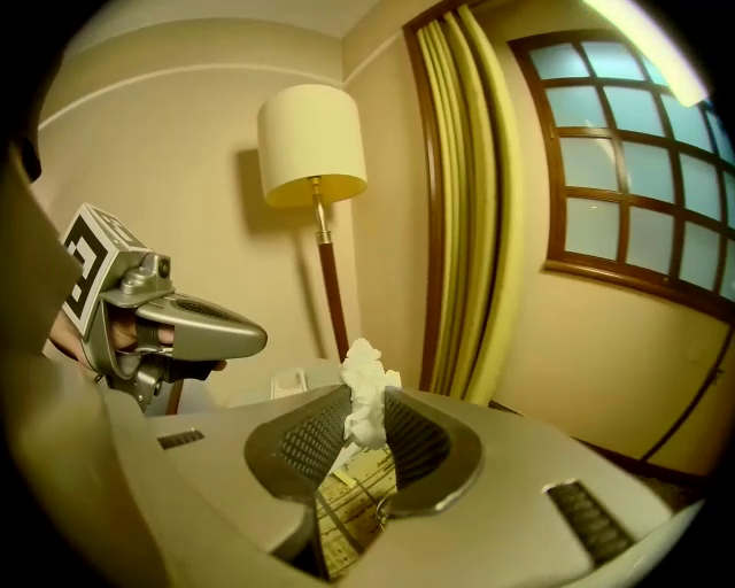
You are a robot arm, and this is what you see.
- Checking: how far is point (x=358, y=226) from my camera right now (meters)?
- Point (x=358, y=226) sits 1.009 m from the camera.
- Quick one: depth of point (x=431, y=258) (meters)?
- The camera sees point (x=431, y=258) at a depth of 0.669 m.
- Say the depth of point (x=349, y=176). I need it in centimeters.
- The depth of point (x=349, y=176) is 51.1 cm.
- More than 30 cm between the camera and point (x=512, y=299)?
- Yep
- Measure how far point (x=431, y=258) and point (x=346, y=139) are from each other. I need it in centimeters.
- distance from point (x=431, y=258) to point (x=346, y=139) is roughly 54.1 cm
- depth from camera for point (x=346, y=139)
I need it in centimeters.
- The depth of point (x=346, y=139) is 46.1 cm.
